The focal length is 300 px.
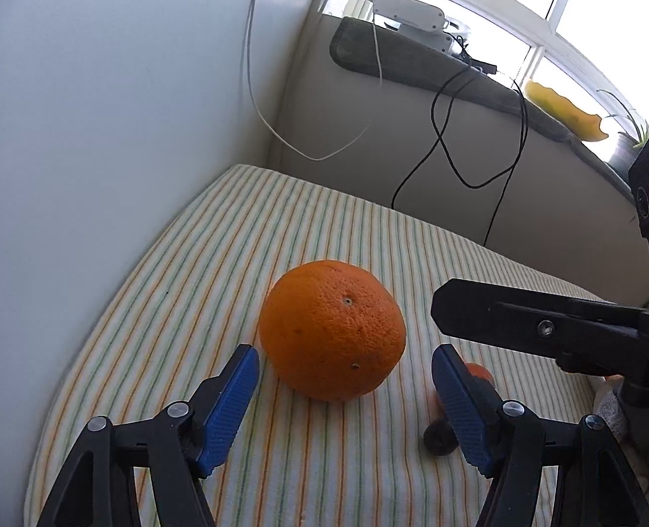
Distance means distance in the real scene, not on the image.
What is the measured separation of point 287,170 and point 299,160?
2.6 cm

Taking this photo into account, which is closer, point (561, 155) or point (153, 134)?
point (153, 134)

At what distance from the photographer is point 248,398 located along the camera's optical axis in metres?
0.101

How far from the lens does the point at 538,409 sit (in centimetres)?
16.8

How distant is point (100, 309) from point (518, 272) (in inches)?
15.45

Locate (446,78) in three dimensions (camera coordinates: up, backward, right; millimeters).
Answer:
(267, -349, 170)

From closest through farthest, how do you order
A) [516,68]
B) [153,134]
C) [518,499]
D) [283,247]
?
1. [518,499]
2. [153,134]
3. [283,247]
4. [516,68]

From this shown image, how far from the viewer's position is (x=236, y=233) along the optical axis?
21.8cm

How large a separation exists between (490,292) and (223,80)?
0.242 m

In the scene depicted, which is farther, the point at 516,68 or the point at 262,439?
the point at 516,68

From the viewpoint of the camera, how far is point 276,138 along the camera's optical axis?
0.448 m

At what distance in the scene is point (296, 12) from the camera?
27.9 cm

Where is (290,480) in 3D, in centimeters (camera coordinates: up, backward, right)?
(-9.7, -11.0, -1.7)

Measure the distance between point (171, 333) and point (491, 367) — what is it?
0.706ft

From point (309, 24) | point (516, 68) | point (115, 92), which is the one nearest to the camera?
point (115, 92)

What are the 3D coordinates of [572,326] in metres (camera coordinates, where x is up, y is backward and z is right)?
(-0.017, -0.060, 0.067)

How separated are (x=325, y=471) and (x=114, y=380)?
4.41 inches

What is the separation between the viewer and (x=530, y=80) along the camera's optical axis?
415 mm

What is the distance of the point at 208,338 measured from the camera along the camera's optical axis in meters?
0.153

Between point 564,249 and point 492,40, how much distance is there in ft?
3.000

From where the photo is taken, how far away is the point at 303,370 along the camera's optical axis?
0.404 feet

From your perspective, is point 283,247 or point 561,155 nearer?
point 283,247

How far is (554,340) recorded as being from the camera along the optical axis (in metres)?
0.064
